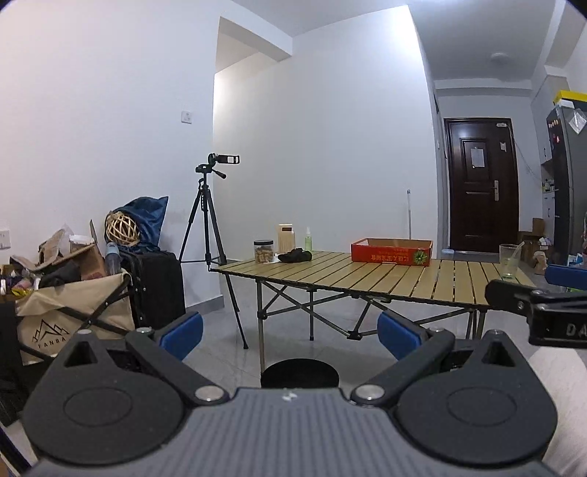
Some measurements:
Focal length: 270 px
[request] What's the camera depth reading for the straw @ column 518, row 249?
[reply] Relative to the camera, the straw @ column 518, row 249 sits at a depth of 0.67 meters.
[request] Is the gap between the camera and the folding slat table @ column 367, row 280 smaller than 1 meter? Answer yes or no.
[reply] Yes
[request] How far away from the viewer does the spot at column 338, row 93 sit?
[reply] The camera is separated from the spot at column 338, row 93 by 2.31 meters.
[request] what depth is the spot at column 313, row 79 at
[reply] The distance from the camera to the spot at column 313, row 79 is 2.43 meters.
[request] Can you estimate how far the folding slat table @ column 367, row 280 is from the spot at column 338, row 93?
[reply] The Euclidean distance from the spot at column 338, row 93 to the folding slat table @ column 367, row 280 measures 2.17 meters.
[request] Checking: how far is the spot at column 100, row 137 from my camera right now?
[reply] From the look of it, the spot at column 100, row 137 is 1.17 meters from the camera.
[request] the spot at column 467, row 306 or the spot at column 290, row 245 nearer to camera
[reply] Depth-wise, of the spot at column 467, row 306 and the spot at column 290, row 245, the nearer is the spot at column 467, row 306.
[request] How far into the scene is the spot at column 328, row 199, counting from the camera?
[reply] The range from the camera to the spot at column 328, row 199 is 2.55 meters.
